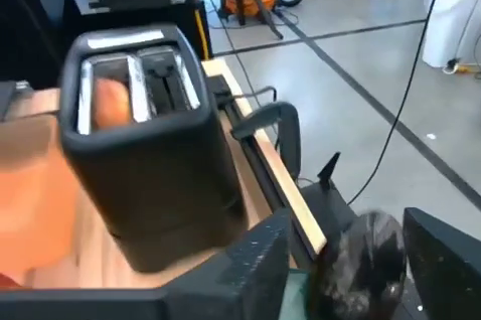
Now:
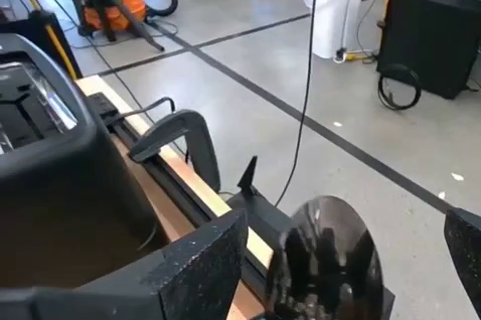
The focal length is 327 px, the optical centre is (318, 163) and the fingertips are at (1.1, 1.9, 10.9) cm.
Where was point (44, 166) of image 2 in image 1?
[169, 133]
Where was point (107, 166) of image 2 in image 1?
[211, 141]
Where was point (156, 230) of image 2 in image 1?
[237, 198]
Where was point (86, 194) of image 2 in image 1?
[193, 158]
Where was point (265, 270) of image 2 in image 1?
[314, 253]
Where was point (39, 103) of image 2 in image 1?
[177, 81]
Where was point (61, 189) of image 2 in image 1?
[178, 151]
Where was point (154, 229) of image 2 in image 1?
[236, 197]
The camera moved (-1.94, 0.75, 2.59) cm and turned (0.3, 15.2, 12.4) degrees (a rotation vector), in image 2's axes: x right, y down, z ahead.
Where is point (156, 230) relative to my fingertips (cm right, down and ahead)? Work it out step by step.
Match in image 1: (237, 198)
Lens distortion: small
Corrected for the turn = (237, 198) rotated by (-0.3, -15.2, -12.4) degrees = (148, 232)
Shift in x = 148 - 156 = -8 px, too small to triangulate
Depth by eye ~ 26.3 cm
Right of the camera ~ -13.2 cm
Down from the camera ~ 5.5 cm
From the fingertips = (right, down, depth) - fingertips = (-13.2, 5.5, 26.3) - (1.1, 1.9, 10.9) = (-14.3, 3.6, 15.4) cm
Would the fingertips close on that exact spot? no
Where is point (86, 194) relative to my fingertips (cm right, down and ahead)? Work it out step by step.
Match in image 1: (193, 158)
Lens distortion: small
Corrected for the turn = (193, 158) rotated by (-0.3, -15.2, -12.4) degrees = (83, 201)
Shift in y = 201 - 194 = 7 px, too small to triangulate
Depth by eye ~ 20.2 cm
Right of the camera ~ -14.6 cm
Down from the camera ~ 1.9 cm
From the fingertips = (right, down, depth) - fingertips = (-14.6, 1.9, 20.2) - (1.1, 1.9, 10.9) = (-15.7, 0.0, 9.3) cm
Would the fingertips close on that exact spot? no
